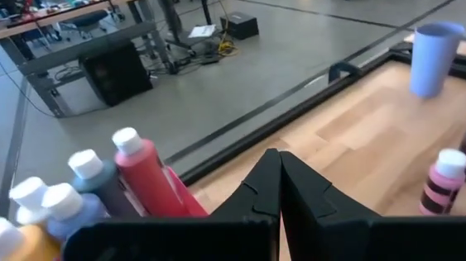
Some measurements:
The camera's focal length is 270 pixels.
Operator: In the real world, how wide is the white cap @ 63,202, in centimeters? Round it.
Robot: roughly 4 centimeters
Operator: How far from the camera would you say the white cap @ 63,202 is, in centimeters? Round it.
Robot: I'd say 25 centimeters.
